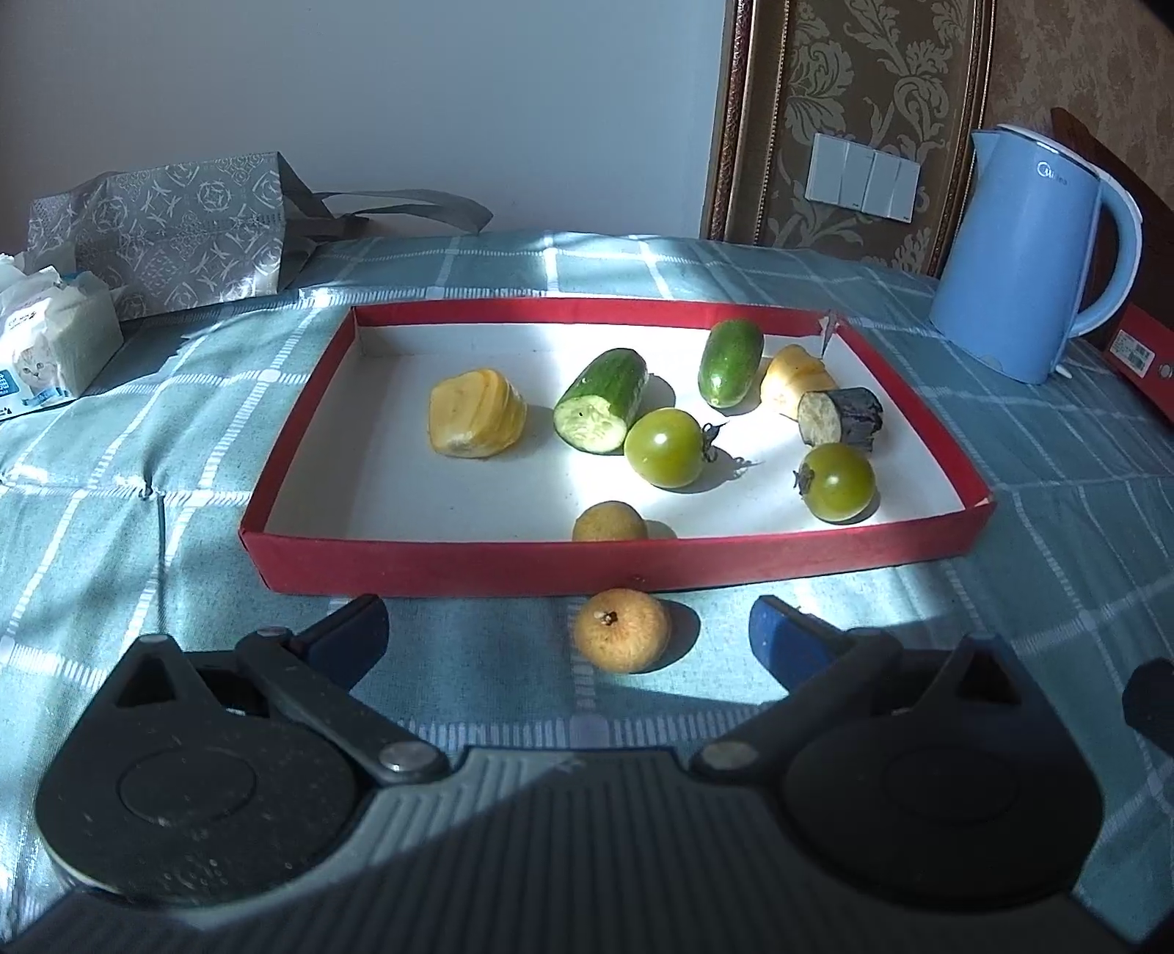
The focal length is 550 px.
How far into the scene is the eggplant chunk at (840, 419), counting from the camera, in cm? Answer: Its depth is about 24.2 centimetres.
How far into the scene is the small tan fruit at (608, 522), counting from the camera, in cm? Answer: Its depth is about 18.8 centimetres.
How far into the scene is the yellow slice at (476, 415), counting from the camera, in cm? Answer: Its depth is about 23.2 centimetres.
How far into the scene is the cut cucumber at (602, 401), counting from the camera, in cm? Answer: Its depth is about 23.1 centimetres.
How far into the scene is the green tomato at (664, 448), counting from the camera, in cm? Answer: Its depth is about 22.1 centimetres.
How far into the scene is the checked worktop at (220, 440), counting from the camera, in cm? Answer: Its depth is about 24.7 centimetres.
